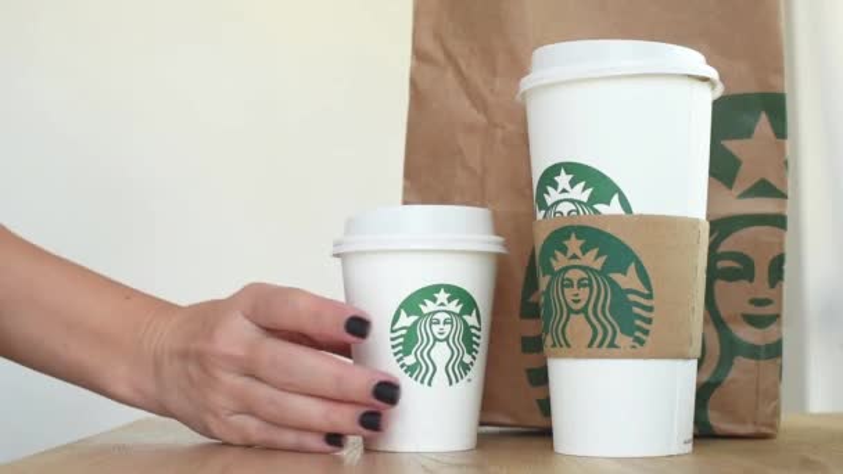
- The cup lid on tall cup at x=614, y=63 — depth?
[a] 35.8 cm
[b] 287.8 cm
[c] 71.8 cm
[d] 143.7 cm
- [c]
- The large white paper cup at x=619, y=169 — depth?
[a] 71.8 cm
[b] 46.9 cm
[c] 20.1 cm
[d] 30.7 cm
- [a]
- The spot at pixel x=154, y=381 — depth?
[a] 77.6 cm
[b] 49.7 cm
- [a]
- The spot at pixel x=296, y=311 — depth?
[a] 46.4 cm
[b] 72.5 cm
- [b]
